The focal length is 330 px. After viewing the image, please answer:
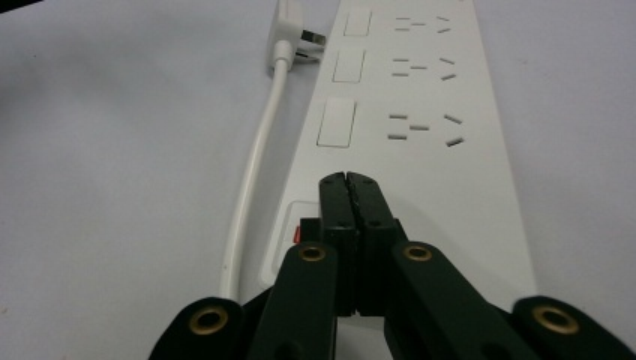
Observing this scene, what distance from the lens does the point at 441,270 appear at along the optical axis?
63 mm

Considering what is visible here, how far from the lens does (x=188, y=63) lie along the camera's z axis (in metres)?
0.232

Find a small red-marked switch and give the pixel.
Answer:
[297, 236]

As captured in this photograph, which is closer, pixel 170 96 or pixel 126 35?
pixel 170 96

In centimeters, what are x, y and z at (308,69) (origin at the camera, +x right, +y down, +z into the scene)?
(-0.6, -7.2, 21.4)

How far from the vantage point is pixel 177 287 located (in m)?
0.130

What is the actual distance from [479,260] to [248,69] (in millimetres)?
183

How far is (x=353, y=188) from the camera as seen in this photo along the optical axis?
0.302ft

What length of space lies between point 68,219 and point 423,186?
0.164 metres

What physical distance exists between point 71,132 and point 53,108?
0.035m

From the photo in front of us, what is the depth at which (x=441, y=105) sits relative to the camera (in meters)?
0.146

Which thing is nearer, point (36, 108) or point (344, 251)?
point (344, 251)

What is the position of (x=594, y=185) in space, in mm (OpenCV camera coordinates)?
(122, 2, 142)

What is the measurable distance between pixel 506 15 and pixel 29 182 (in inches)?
12.61

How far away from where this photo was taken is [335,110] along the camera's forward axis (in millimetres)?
148

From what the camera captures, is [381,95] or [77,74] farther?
[77,74]

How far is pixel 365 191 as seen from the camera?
8.9cm

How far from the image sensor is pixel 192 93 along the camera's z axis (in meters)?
0.209
